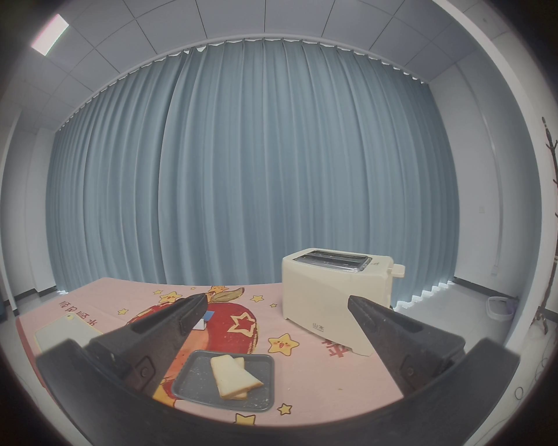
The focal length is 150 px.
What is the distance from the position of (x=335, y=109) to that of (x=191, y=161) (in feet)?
3.84

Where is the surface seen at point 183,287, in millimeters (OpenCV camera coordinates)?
(-371, 252, 505)

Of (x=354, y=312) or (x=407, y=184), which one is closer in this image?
(x=354, y=312)

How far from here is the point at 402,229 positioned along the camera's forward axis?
3.621 ft

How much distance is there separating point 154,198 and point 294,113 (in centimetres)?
122.6

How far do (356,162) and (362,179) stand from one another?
135 mm

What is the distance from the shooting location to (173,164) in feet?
3.11

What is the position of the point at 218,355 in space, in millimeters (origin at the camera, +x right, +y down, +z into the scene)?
(-112, 247, 212)

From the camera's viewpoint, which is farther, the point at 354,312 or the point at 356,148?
the point at 356,148

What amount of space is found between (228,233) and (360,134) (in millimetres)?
1279

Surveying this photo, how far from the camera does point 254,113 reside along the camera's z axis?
0.96 meters

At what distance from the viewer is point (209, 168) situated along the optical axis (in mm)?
965

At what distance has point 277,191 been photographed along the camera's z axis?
3.323ft

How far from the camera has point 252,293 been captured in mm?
475

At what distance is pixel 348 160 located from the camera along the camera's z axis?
3.347 ft

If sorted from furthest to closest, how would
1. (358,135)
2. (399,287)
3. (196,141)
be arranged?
1. (399,287)
2. (358,135)
3. (196,141)

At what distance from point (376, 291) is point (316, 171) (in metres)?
0.96

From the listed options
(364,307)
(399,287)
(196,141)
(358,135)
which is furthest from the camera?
(399,287)

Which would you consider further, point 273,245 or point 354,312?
point 273,245

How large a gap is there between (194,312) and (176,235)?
3.788 feet

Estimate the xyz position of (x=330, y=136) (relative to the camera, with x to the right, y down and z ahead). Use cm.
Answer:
(38.9, -64.7, 100.1)

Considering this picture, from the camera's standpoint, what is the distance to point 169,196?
3.124 ft

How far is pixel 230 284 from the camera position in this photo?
1032 millimetres
